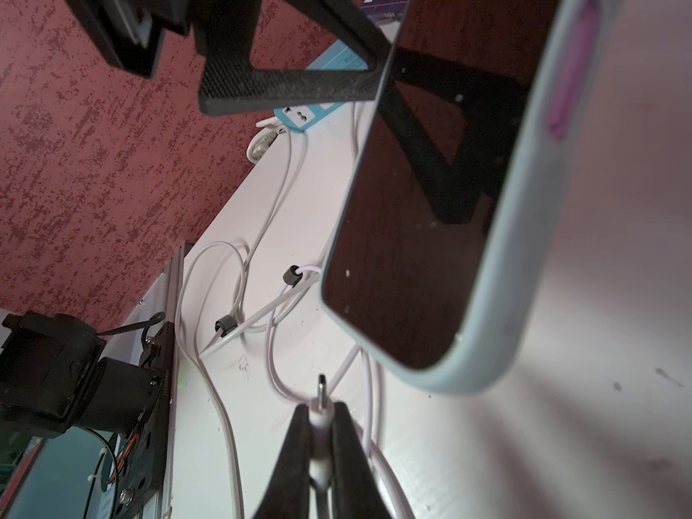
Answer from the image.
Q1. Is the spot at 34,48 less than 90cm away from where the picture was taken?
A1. Yes

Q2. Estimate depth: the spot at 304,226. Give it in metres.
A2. Around 0.280m

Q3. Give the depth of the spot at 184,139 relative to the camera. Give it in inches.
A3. Around 18.8in

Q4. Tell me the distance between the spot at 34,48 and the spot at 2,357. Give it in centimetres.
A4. Around 40.0cm

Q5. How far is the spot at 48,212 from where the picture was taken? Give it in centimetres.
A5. Around 44.2cm

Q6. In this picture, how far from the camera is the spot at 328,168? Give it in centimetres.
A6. Around 29.7cm

